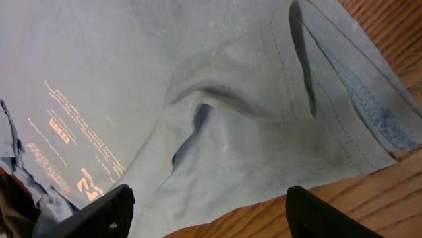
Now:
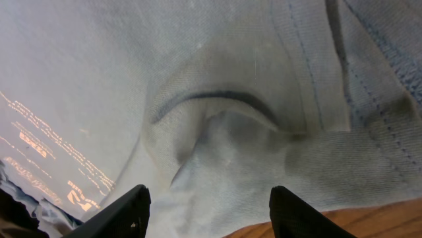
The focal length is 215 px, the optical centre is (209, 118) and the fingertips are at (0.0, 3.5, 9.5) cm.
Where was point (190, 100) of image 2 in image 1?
[201, 91]
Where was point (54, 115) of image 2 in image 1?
[87, 103]
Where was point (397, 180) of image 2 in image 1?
[345, 158]
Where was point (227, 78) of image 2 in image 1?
[230, 76]
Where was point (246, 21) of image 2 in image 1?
[246, 37]
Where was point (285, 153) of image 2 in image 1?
[268, 139]
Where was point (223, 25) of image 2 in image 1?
[231, 40]
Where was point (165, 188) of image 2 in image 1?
[170, 173]
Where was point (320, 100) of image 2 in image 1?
[291, 93]
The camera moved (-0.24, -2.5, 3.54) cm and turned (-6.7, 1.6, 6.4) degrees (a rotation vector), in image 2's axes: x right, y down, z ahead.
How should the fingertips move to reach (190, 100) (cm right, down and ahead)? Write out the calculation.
Match in image 1: (201, 91)
Lens distortion: small
Corrected for the turn = (201, 91) rotated by (6.7, -1.6, -6.4) degrees = (190, 66)
Shift in y = 66 - 100 = -34 px
Pixels from centre = 66 - 118 = -52 px
Depth = (focal length * move down - pixels from centre * move ahead) / shift = (215 * (-2.5) - (-52) * 3.54) / (-34) = (-537.5 - (-184.08)) / (-34) = -353.42 / (-34) = 10.4 cm
Right of the camera = (x - centre x) * depth / focal length = (190 - 209) * 10.4 / 215 = -0.9 cm
Down from the camera = (y - centre y) * depth / focal length = (100 - 118) * 10.4 / 215 = -0.9 cm
Offset = (right, down, depth) - fingertips = (-0.9, -0.9, 10.4) - (0.0, 3.5, 9.5) = (-0.9, -4.4, 0.9) cm
Between the fingers? no
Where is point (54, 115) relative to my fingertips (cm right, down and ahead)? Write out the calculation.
Match in image 1: (87, 103)
Lens distortion: small
Corrected for the turn = (87, 103) rotated by (6.7, -1.6, -6.4) degrees = (75, 92)
Shift in y = 92 - 115 = -23 px
Pixels from centre = 92 - 118 = -26 px
Depth = (focal length * move down - pixels from centre * move ahead) / shift = (215 * (-2.5) - (-26) * 3.54) / (-23) = (-537.5 - (-92.04)) / (-23) = -445.46 / (-23) = 19.4 cm
Right of the camera ≈ -14.2 cm
Down from the camera ≈ -0.3 cm
Offset = (right, down, depth) - fingertips = (-14.2, -0.3, 19.4) - (0.0, 3.5, 9.5) = (-14.2, -3.8, 9.9) cm
Between the fingers? no
